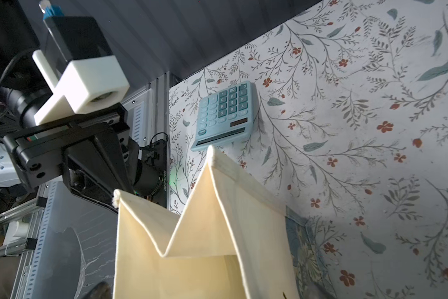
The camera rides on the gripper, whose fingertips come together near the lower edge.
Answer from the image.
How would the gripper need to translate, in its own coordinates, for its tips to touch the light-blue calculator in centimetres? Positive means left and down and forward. -3.3, -0.7, +36.2
